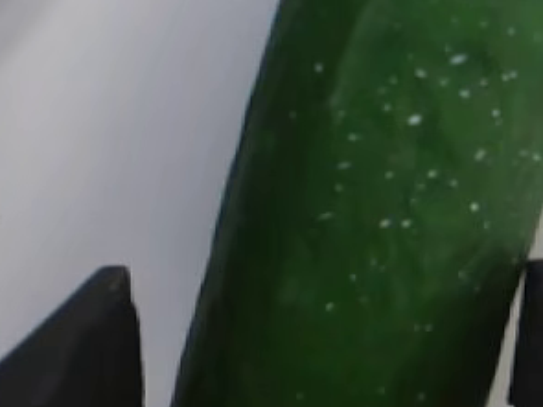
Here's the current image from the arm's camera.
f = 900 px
Input: I wonder if point x=488, y=23 is further away from the camera than point x=159, y=54.
A) Yes
B) No
Output: B
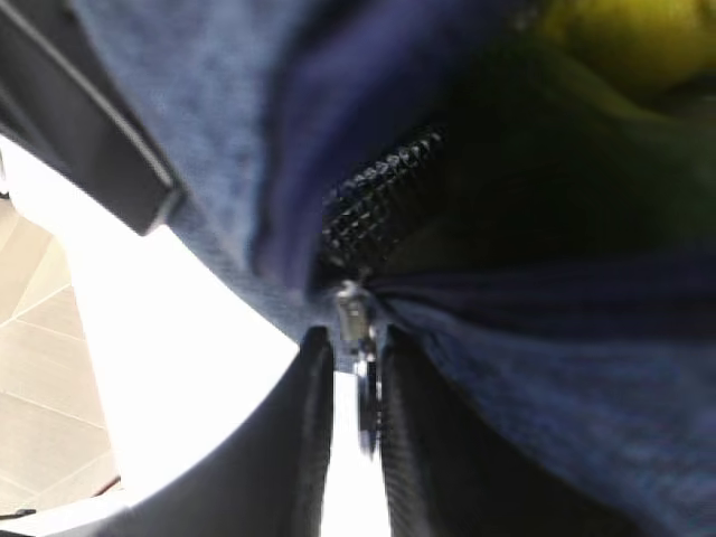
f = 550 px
Input: I wonder if point x=531, y=503 is further away from the camera than point x=247, y=360.
A) No
B) Yes
Output: A
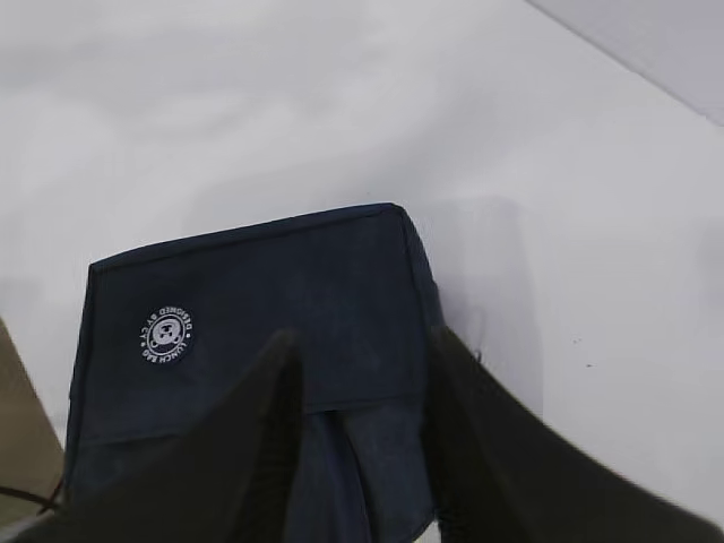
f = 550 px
Input: I wonder if point x=158, y=444 is further away from the camera than point x=559, y=283.
A) No
B) Yes
Output: A
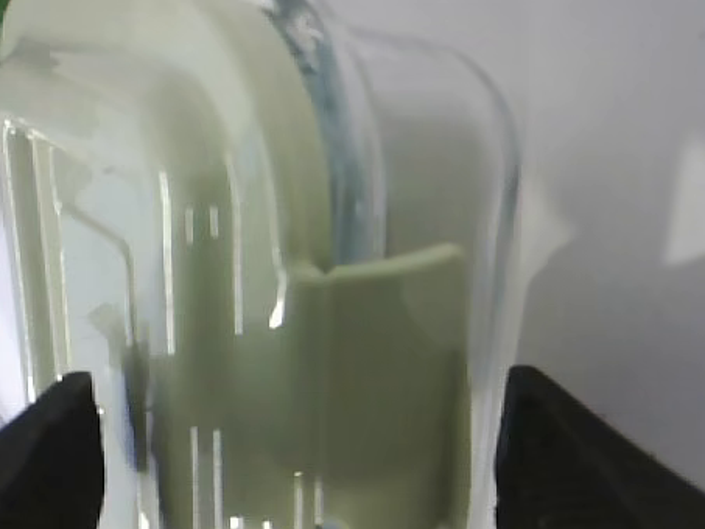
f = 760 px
Input: I wonder if point x=293, y=232 is further away from the camera than point x=509, y=115.
A) No
B) Yes
Output: A
